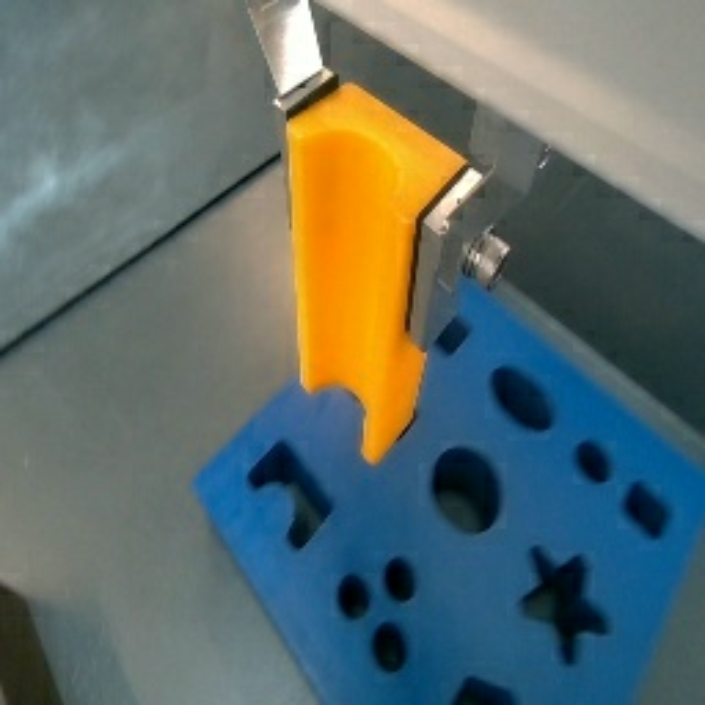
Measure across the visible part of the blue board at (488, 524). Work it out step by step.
Actual size ≈ 24.1 cm
Edges: (289, 647), (646, 428)
Apparent size = sqrt((646 - 289)^2 + (647 - 428)^2) = 419 px
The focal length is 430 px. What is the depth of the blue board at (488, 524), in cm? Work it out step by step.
Distance = focal length * actual size / apparent size = 430 * 24.1 / 419 = 24.7 cm
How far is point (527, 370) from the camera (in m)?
0.296
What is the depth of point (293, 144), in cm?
12.4
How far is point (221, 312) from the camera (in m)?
0.391
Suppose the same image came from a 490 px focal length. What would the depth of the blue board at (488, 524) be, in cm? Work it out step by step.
Distance = focal length * actual size / apparent size = 490 * 24.1 / 419 = 28.2 cm
